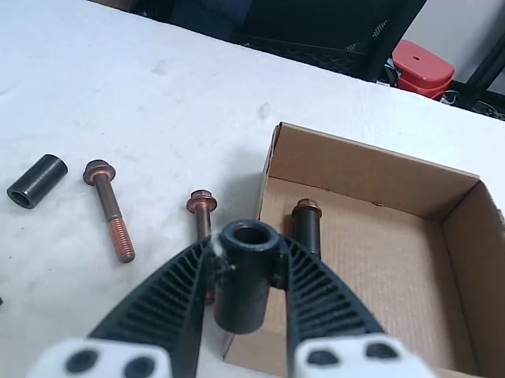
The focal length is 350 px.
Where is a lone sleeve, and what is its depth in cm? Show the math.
Location: (37, 181)
Opposite edges: (16, 203), (60, 159)
Span in pixels = sqrt((60 - 16)^2 + (203 - 159)^2) = 62 px
True span: about 4.3 cm
Depth = focal length * true span / span in pixels = 350 * 4.3 / 62 = 24.3 cm
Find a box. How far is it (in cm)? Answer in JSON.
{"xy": [371, 169], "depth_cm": 32.1}
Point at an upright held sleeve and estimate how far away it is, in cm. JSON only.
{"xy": [246, 276], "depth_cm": 12.2}
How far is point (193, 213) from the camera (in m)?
0.292
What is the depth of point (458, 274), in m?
0.310
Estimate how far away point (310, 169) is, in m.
0.329
